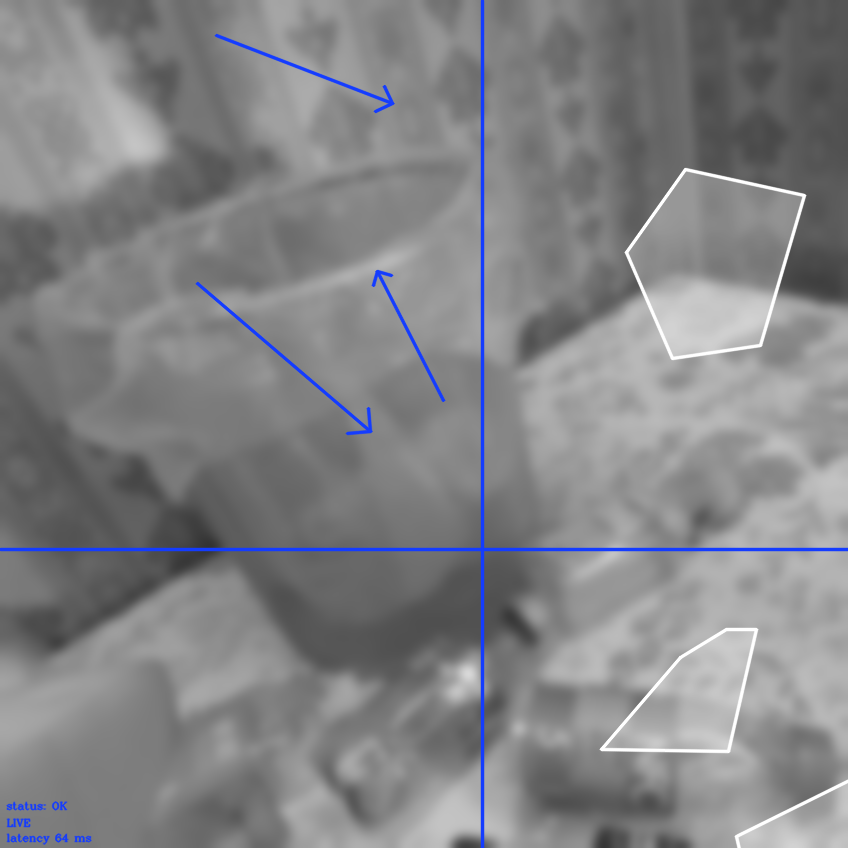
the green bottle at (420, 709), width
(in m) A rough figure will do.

It's about 0.06 metres across.

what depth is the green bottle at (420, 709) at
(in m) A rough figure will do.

Depth: 0.38 metres.

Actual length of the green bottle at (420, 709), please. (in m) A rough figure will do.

I make the green bottle at (420, 709) about 0.15 metres.

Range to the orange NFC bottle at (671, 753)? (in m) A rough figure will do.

The camera is 0.33 metres from the orange NFC bottle at (671, 753).

